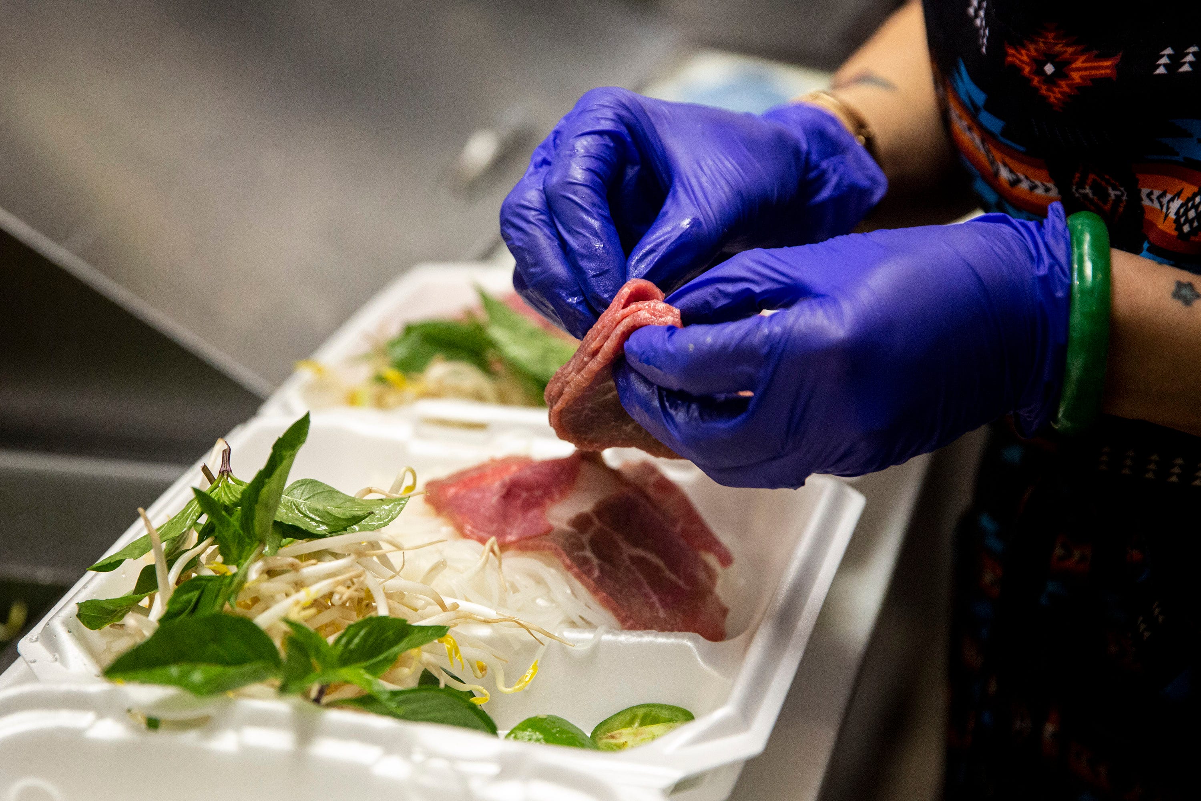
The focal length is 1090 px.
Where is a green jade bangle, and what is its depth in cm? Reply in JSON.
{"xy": [1086, 325], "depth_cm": 31.9}
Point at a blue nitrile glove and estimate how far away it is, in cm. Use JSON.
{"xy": [855, 351], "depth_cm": 31.0}
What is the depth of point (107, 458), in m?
0.478
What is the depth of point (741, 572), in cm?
43.8
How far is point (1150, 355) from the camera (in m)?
0.323
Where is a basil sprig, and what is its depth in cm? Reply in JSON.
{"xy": [303, 667], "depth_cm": 30.1}
